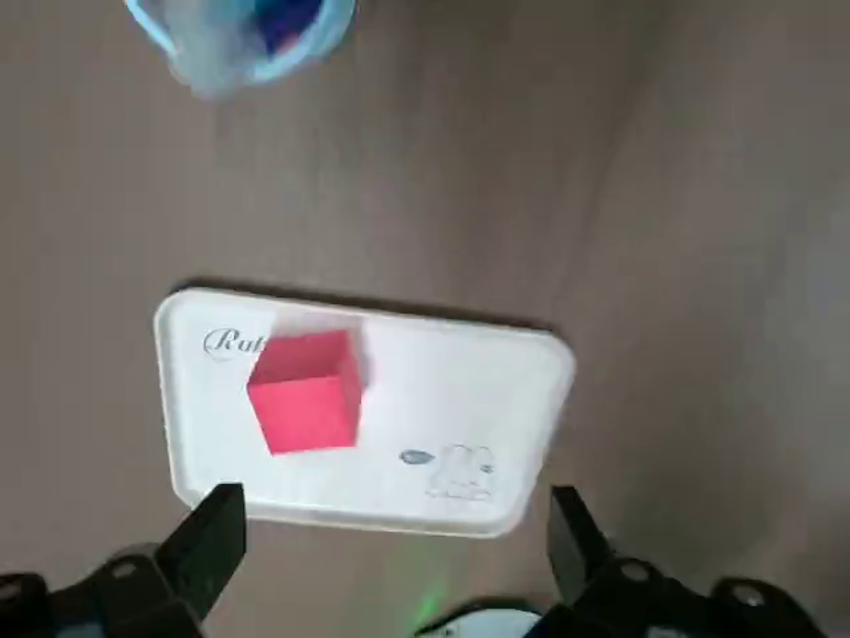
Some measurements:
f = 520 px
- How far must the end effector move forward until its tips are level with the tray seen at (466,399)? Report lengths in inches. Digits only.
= 10.5
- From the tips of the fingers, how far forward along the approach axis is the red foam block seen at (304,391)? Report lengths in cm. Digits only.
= 18.8
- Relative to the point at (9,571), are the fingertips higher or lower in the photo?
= higher
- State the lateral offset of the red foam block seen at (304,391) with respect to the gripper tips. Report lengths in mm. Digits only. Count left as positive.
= 77
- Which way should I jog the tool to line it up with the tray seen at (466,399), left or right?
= right
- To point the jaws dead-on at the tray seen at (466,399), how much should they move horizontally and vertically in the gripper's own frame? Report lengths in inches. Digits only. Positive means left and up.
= [-1.4, -1.7]
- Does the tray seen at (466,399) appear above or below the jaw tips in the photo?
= above
